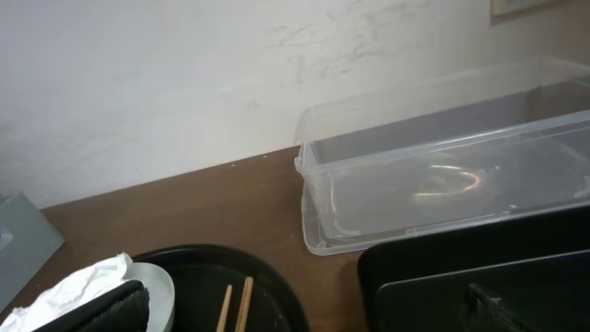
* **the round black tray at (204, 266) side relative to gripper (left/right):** Left
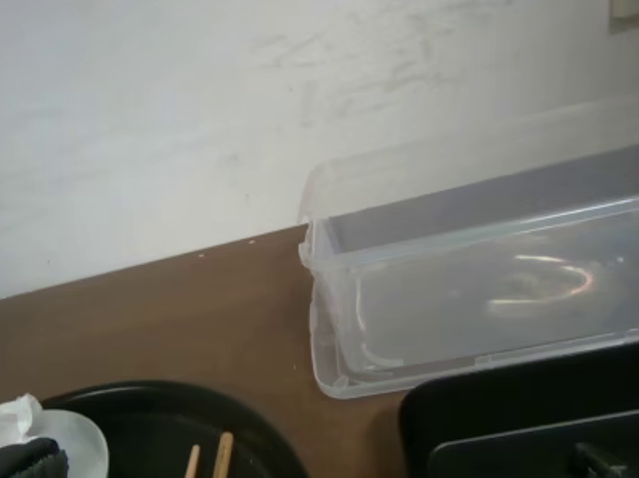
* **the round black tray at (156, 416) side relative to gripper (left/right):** Left
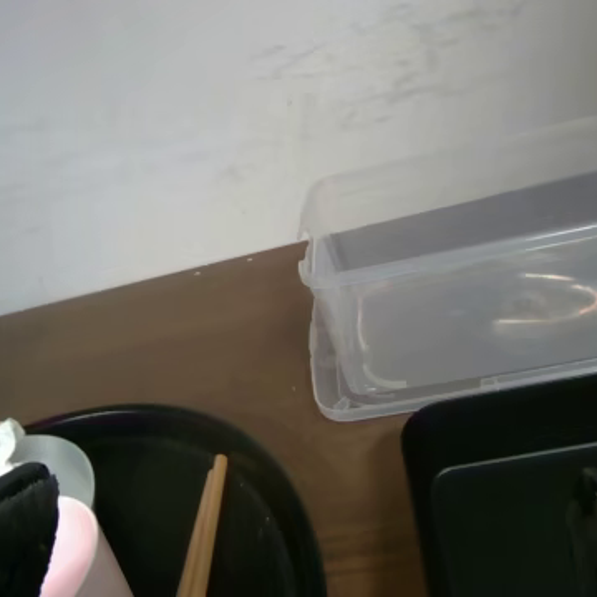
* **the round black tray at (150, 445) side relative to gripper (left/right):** Left
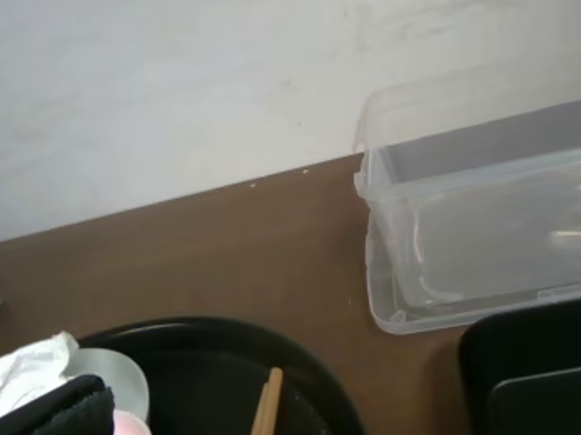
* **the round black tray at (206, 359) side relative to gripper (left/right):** Left
